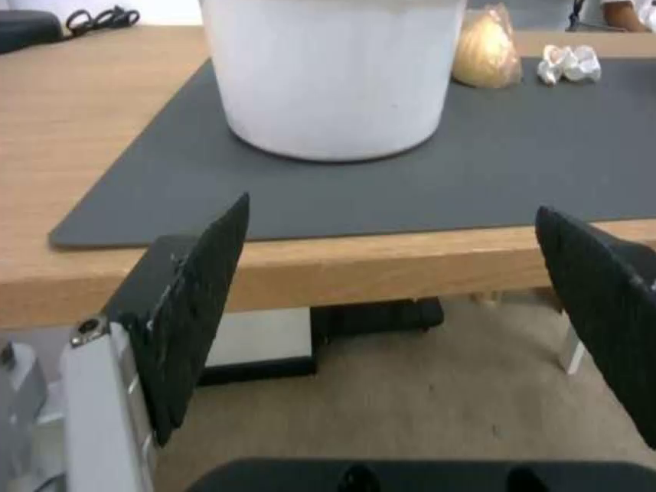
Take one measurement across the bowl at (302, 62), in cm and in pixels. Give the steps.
Actual span ≈ 17.7 cm
Opposite edges: (211, 60), (451, 67)
Span in pixels = sqrt((451 - 211)^2 + (67 - 60)^2) = 240 px
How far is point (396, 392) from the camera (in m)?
1.131
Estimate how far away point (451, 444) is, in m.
1.020
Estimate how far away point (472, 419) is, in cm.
107.2
